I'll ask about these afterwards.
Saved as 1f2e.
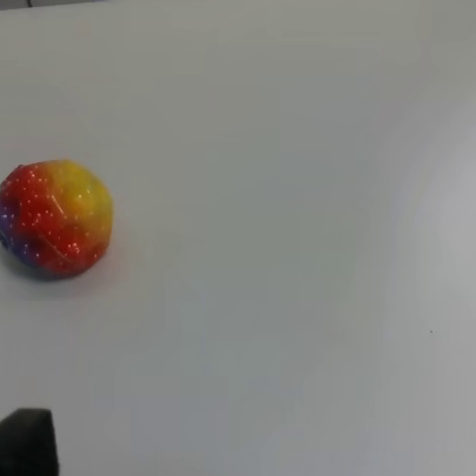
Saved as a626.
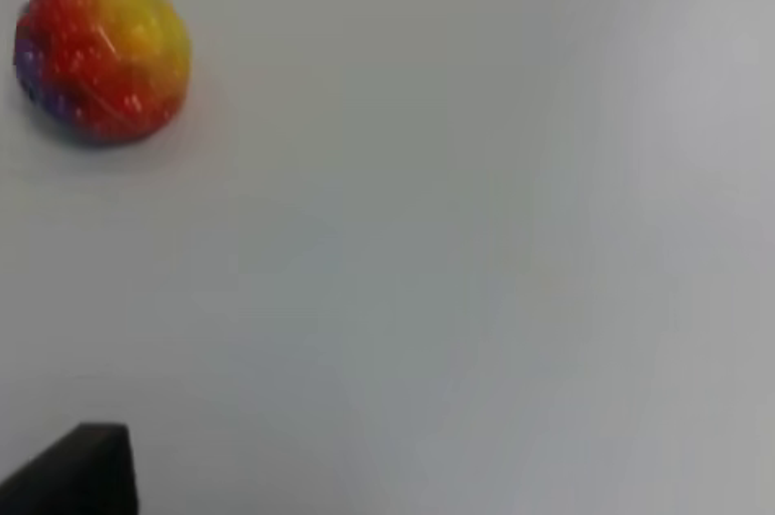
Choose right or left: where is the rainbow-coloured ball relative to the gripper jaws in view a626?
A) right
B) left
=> B
